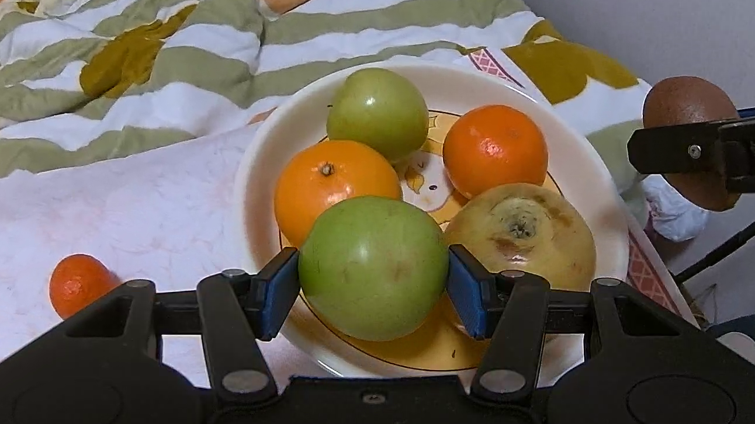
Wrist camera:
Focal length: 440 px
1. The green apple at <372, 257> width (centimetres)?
4.6 cm wide.
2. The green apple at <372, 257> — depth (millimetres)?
Somewhere near 126 mm.
